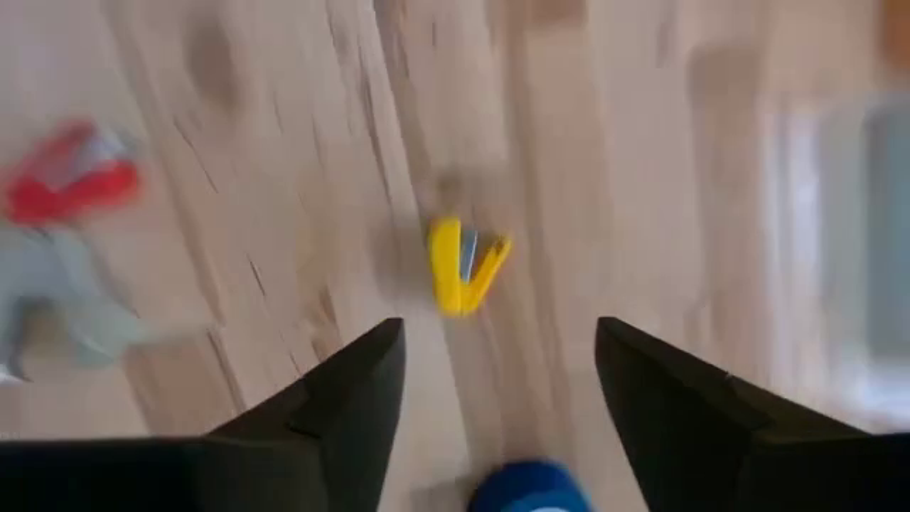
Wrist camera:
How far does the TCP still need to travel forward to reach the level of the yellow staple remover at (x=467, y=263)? The yellow staple remover at (x=467, y=263): 85 mm.
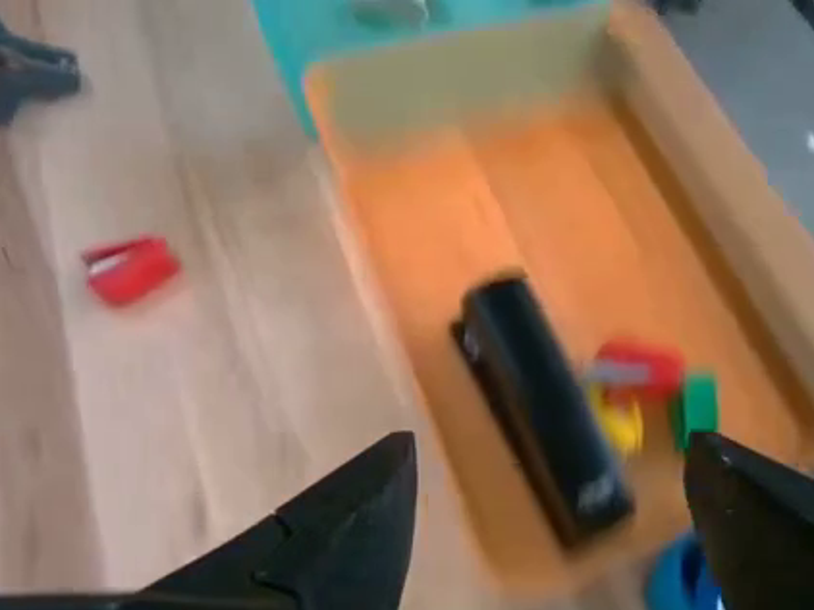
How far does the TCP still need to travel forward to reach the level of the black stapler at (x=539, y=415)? The black stapler at (x=539, y=415): 131 mm.
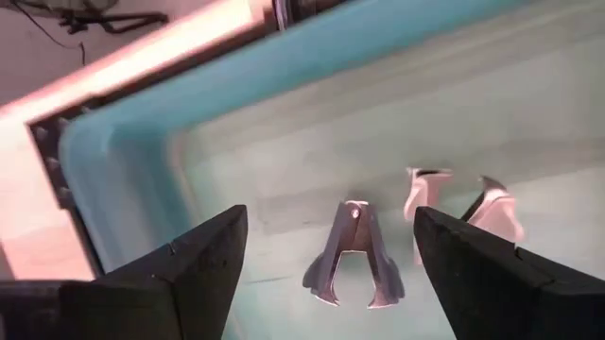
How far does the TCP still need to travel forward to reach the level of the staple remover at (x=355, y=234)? The staple remover at (x=355, y=234): 46 mm.
